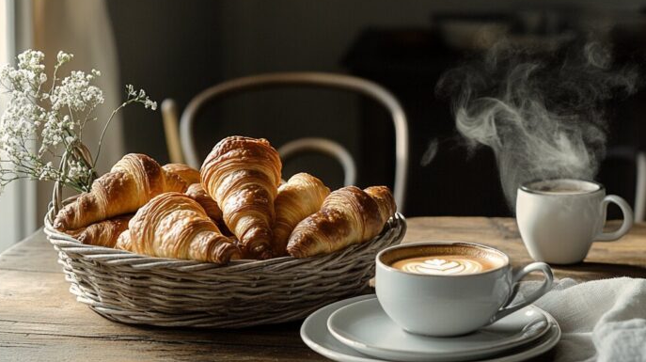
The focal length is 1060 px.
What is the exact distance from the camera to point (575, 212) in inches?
54.2

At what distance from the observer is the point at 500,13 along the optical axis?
12.3 ft

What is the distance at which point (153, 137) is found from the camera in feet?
9.72

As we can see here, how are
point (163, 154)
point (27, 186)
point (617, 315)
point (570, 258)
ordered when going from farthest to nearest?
point (163, 154) → point (27, 186) → point (570, 258) → point (617, 315)

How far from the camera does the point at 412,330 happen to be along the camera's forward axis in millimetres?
1005

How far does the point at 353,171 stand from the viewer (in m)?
2.24

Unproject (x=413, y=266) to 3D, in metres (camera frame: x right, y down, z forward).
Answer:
(0.09, 0.08, 1.04)

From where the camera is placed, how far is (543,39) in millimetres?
3277

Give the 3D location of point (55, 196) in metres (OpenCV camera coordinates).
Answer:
(-0.31, 0.02, 1.24)

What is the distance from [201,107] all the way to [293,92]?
1.88 metres

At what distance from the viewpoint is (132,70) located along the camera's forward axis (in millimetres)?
2696

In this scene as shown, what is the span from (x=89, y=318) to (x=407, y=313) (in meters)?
0.40

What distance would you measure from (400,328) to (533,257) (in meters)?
0.45

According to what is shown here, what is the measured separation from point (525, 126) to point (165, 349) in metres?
0.69

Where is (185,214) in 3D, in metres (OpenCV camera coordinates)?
(-0.14, 0.04, 1.10)

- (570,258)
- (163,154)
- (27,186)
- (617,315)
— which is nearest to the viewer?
(617,315)

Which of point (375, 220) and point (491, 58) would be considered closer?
point (375, 220)

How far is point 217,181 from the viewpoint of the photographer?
3.94ft

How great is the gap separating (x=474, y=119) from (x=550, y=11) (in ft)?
6.63

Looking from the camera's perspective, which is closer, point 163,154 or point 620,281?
point 620,281

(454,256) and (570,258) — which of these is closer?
(454,256)

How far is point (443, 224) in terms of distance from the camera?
1.71m

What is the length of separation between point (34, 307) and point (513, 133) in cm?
72
